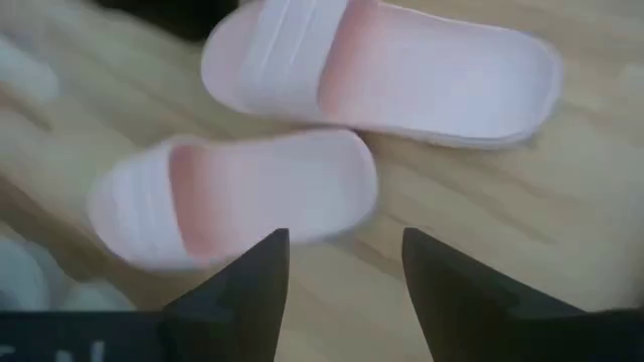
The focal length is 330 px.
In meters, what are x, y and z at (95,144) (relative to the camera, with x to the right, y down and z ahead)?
(-0.230, -0.041, 0.332)

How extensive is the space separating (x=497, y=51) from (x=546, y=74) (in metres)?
0.039

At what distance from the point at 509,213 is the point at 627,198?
71 millimetres

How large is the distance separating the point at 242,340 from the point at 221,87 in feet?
0.807

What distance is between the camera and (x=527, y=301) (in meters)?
0.061

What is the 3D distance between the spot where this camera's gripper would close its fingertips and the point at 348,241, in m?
0.153

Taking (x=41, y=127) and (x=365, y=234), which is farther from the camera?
(x=41, y=127)

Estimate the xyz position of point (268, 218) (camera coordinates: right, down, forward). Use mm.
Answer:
(-38, 26, 243)

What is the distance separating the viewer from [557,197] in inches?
8.82

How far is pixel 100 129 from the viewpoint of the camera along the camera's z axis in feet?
1.091

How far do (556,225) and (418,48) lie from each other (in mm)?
156

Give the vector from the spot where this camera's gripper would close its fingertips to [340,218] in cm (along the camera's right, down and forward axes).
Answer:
(0.5, 0.6, 12.5)

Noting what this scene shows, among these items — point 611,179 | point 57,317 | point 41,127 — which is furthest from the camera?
point 41,127

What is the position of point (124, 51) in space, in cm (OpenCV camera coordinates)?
(-20.0, -13.6, 33.3)

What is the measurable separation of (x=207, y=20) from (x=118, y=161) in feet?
0.535

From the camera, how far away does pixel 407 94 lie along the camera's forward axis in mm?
228

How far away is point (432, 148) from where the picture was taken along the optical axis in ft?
0.814

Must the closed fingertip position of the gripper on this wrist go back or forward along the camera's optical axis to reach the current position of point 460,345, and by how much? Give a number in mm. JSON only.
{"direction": "back", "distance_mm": 37}

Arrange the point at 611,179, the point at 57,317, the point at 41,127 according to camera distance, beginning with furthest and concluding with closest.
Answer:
the point at 41,127, the point at 611,179, the point at 57,317

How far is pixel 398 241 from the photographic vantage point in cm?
24.9

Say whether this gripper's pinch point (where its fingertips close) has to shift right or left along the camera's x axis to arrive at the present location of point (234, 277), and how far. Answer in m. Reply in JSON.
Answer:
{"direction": "left", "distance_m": 0.029}

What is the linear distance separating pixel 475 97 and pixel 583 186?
96 millimetres

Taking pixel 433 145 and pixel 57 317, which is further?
pixel 433 145

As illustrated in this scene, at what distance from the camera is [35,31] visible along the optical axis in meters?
0.371

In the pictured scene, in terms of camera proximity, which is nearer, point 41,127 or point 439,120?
point 439,120

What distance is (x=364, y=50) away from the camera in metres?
0.227

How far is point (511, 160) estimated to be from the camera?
0.234m
